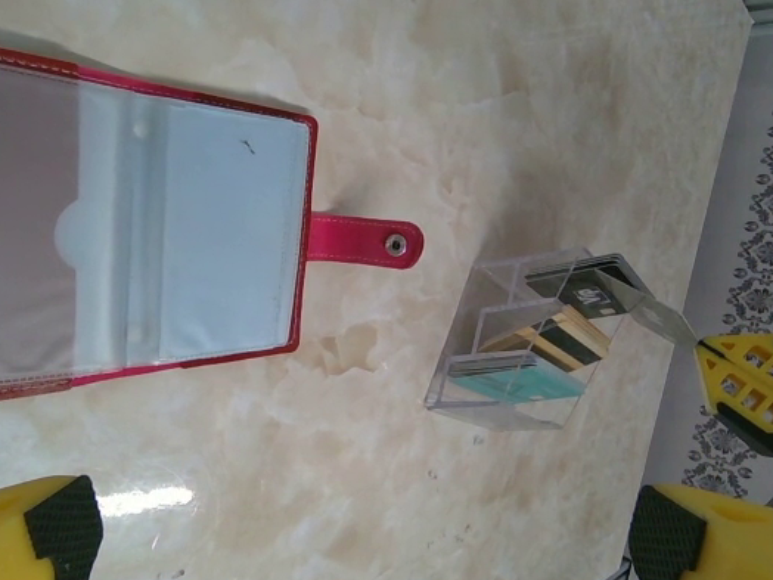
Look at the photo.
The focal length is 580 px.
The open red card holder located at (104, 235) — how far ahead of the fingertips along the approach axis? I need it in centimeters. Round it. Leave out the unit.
11
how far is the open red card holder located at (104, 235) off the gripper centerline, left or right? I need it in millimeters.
left: 85
